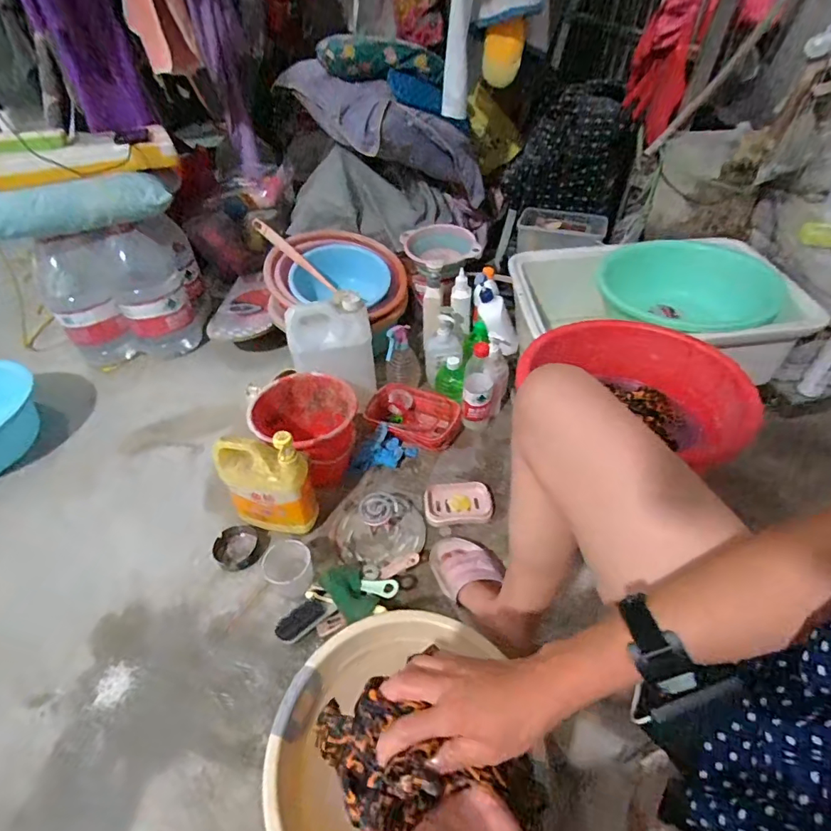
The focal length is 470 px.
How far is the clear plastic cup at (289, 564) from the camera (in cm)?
79.2
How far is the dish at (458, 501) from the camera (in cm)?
91.4
